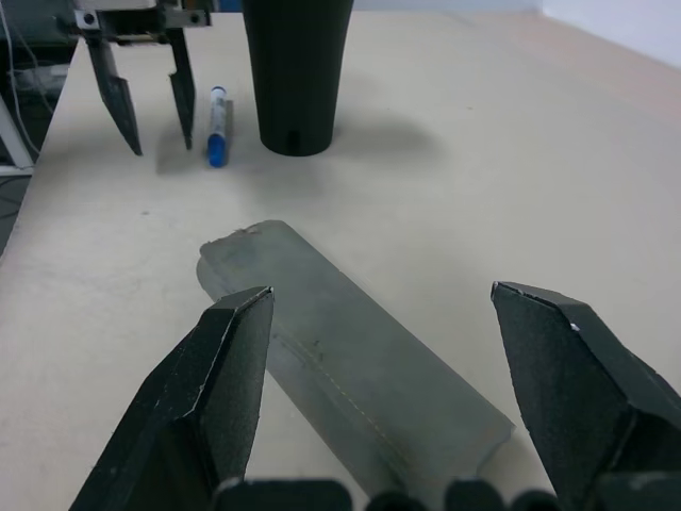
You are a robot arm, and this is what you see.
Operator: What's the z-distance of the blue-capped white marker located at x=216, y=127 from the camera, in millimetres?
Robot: 313 millimetres
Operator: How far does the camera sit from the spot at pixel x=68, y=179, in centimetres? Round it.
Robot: 27 centimetres
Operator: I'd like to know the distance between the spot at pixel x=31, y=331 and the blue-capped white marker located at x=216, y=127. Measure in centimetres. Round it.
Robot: 19 centimetres
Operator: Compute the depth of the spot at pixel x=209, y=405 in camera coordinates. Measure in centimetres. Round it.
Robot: 6 centimetres
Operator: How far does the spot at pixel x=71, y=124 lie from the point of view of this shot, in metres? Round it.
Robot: 0.32 metres
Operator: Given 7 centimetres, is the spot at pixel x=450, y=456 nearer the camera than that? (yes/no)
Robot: No
